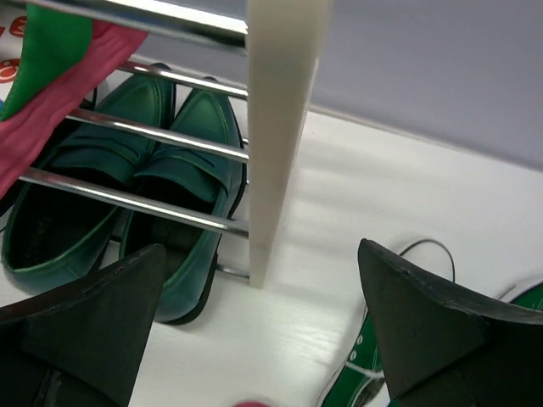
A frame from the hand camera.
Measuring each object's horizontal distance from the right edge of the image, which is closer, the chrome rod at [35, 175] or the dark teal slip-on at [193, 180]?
the dark teal slip-on
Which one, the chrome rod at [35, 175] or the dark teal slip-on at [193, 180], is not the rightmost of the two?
the chrome rod
